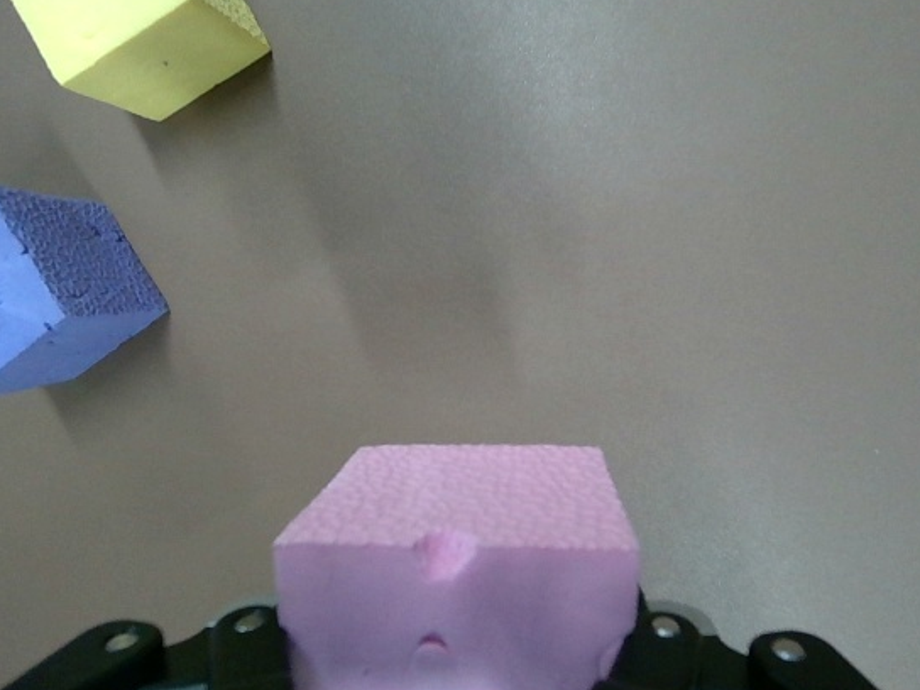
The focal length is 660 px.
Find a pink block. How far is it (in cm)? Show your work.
Position in the image: (460, 579)
Opposite edges: (278, 590), (636, 590)
Size in pixels = 636 - 278 = 358 px
Real size ≈ 5.4 cm
Distance = focal length × real size / size in pixels = 660 × 5.4 / 358 = 10.0 cm
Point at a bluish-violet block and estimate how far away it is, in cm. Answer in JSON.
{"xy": [61, 288], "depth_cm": 24.7}
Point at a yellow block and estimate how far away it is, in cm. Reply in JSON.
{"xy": [132, 9], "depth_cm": 22.9}
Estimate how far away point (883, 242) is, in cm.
27.1
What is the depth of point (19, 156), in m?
0.300
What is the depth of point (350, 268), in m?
0.292
